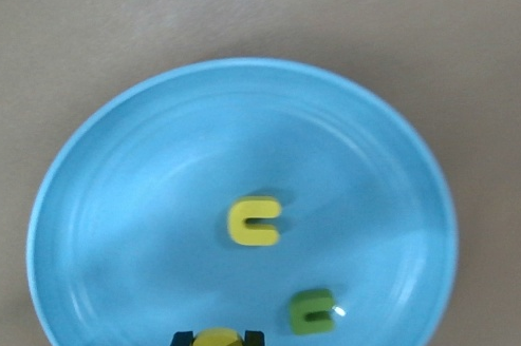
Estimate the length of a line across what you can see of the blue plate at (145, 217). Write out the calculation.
Real size ≈ 18.9 cm
Opposite edges: (29, 228), (456, 228)
Size in the image = 456 - 29 = 427 px
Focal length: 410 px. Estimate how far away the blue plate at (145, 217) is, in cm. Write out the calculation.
Distance = focal length × real size / size in the image = 410 × 18.9 / 427 = 18.1 cm
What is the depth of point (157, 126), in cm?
17.6
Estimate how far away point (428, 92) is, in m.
0.190
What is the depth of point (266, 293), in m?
0.211
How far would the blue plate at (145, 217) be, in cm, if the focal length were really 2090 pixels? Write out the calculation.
Distance = focal length × real size / size in the image = 2090 × 18.9 / 427 = 92.5 cm
